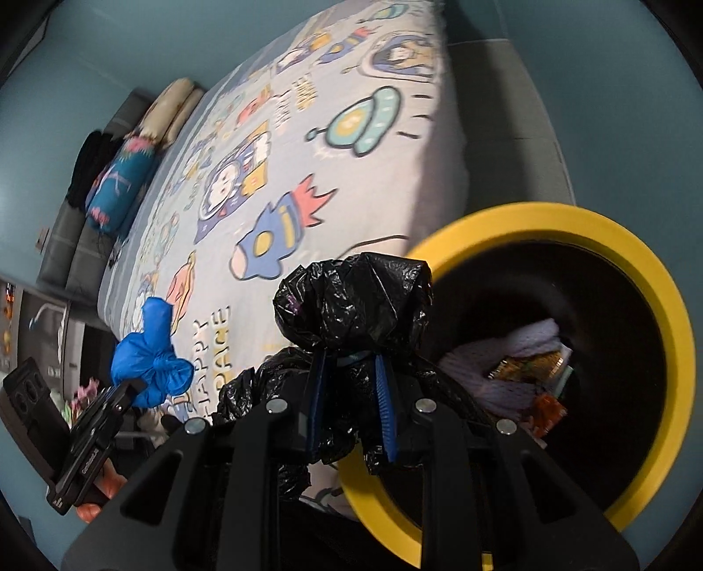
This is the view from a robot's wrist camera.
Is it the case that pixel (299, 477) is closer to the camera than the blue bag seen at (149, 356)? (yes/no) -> yes
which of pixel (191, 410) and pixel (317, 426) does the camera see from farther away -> That's pixel (191, 410).
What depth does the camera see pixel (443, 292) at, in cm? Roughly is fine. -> The depth is 20 centimeters.
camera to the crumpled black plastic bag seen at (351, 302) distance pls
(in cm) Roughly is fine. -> Somewhere near 10 centimeters.
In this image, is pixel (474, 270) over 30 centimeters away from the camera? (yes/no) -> no
